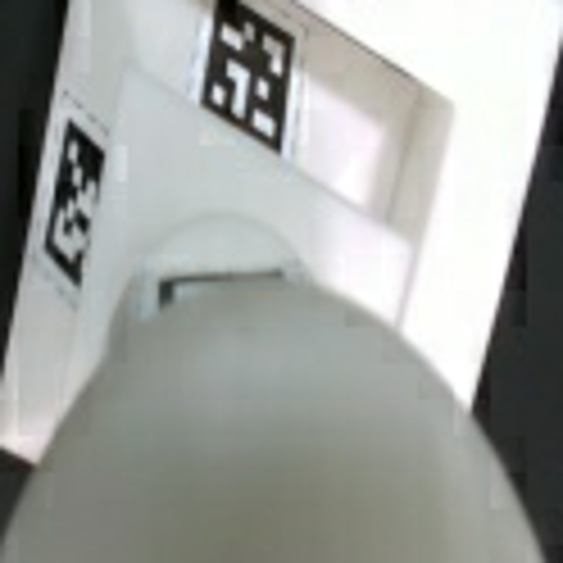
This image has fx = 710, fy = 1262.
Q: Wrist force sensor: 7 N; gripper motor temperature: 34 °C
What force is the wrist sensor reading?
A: 7 N
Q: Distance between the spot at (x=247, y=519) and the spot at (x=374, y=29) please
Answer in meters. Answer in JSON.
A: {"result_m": 0.110}
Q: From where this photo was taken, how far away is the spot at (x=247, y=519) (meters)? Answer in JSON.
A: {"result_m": 0.065}
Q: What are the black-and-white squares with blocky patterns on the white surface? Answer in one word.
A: Markers
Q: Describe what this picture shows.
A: A close-up, blurry view of a large rounded grey object in front of a white box-like structure with black-and-white patterned markers, against a dark background.
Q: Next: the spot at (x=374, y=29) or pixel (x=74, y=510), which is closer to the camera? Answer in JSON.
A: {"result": "pixel (x=74, y=510)"}
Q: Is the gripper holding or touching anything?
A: A large rounded grey shape fills the foreground, but it isn't clear whether the gripper is holding or touching it.
